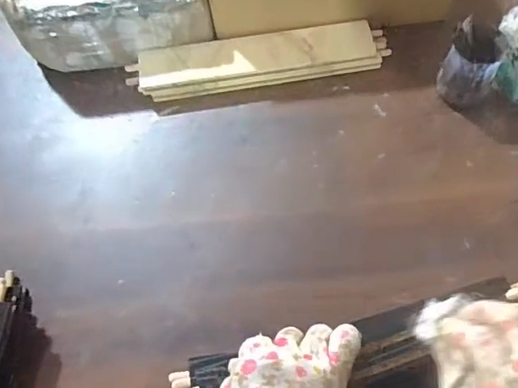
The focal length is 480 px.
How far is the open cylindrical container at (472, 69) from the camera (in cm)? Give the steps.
Edges: (469, 15), (468, 109)
Physical size ≈ 11.2 cm
Size in the image = √((469 − 468)² + (109 − 15)²) = 94 px
Depth = focal length × physical size / size in the image = 480 × 11.2 / 94 = 57.2 cm
